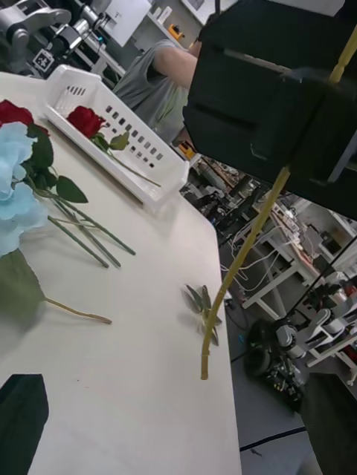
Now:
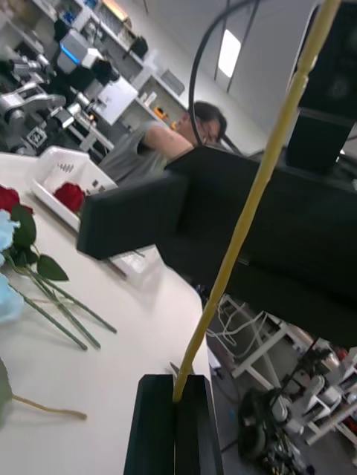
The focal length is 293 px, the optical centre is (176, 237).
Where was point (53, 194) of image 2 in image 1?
[67, 118]
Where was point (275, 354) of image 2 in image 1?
[284, 289]
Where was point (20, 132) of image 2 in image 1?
[25, 56]
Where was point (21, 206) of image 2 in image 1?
[37, 126]
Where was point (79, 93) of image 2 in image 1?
[85, 7]
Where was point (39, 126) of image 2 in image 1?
[45, 48]
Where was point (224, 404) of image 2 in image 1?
[233, 330]
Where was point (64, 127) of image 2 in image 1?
[71, 48]
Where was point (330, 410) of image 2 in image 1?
[333, 338]
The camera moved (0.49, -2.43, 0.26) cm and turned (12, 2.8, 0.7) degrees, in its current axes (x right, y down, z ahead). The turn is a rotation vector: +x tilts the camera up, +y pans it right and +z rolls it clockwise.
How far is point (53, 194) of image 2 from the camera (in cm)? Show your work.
In image 1: (67, 118)
Lens distortion: small
Without the rotation = (67, 118) rotated by (-12, -2.8, -0.7) degrees = (56, 185)
Parallax in y = 185 - 194 = -9 px, too small to triangulate
Depth ≈ 69.7 cm
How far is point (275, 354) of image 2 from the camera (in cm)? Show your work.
In image 1: (284, 289)
Lens distortion: small
Without the rotation = (284, 289) rotated by (-12, -2.8, -0.7) degrees = (275, 353)
Parallax in y = 353 - 354 = -1 px, too small to triangulate
Depth ≈ 361.9 cm
